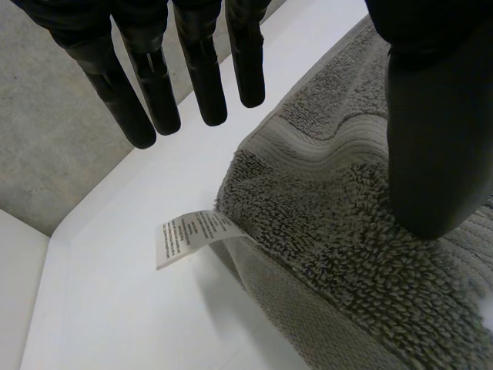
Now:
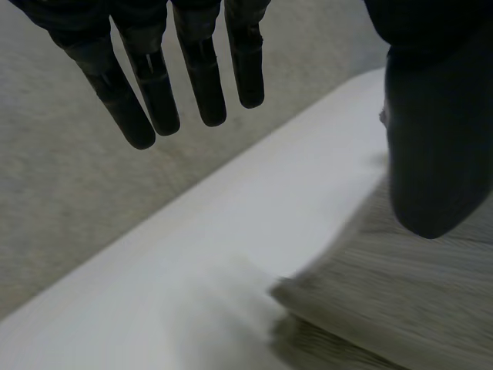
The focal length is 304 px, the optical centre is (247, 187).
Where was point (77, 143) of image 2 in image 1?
out of view
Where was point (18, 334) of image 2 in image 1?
[132, 171]
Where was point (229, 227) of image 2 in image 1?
[315, 37]
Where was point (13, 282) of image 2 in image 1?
[108, 140]
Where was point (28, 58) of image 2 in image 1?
out of view
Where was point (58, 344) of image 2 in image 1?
[176, 160]
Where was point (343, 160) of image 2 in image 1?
out of view
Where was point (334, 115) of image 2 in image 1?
out of view
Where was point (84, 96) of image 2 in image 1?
out of view
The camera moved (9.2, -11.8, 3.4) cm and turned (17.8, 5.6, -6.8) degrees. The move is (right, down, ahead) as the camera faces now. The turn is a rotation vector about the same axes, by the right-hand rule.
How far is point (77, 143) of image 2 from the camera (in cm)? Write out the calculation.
Match in image 1: out of view, so can't triangulate
Estimated depth ≈ 57.3 cm
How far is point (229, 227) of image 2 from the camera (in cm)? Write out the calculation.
Match in image 1: (315, 37)
Lens distortion: small
With the camera's turn undone = (315, 37) rotated by (-17.8, -5.6, 6.8) degrees = (290, 149)
Shift in y = 149 − 227 = -78 px
Pixels from centre = 149 − 187 = -38 px
Depth = (focal length × move down − pixels from centre × move ahead) / shift = (304 × (-11.8) − (-38) × 3.4) / (-78) = (-3587.2 − (-129.2)) / (-78) = -3458 / (-78) = 44.3 cm
